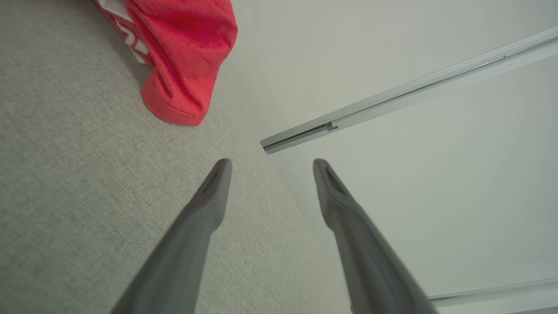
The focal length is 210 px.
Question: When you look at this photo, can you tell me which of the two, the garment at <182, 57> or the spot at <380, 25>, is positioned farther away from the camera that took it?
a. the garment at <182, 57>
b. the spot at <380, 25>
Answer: b

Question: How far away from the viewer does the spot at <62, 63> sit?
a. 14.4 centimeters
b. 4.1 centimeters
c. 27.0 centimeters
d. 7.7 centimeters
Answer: a

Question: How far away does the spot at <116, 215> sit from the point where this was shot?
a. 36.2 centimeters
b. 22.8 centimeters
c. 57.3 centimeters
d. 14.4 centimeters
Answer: d

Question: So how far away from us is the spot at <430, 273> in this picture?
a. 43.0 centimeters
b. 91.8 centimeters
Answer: b

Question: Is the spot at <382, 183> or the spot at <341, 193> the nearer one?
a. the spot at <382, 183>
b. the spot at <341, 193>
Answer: b

